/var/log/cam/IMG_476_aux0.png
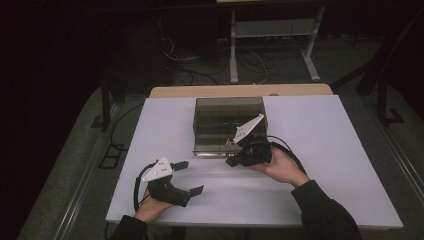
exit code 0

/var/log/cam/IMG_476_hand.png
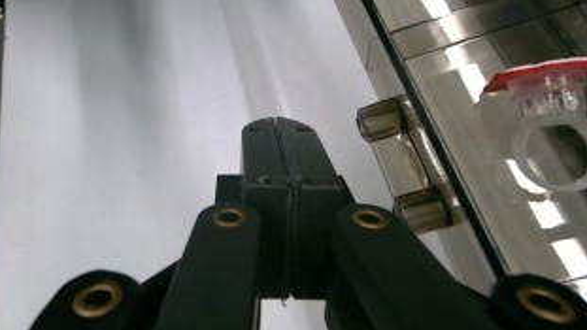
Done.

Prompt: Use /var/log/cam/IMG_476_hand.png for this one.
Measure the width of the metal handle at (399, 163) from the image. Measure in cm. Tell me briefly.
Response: Roughly 1.3 cm.

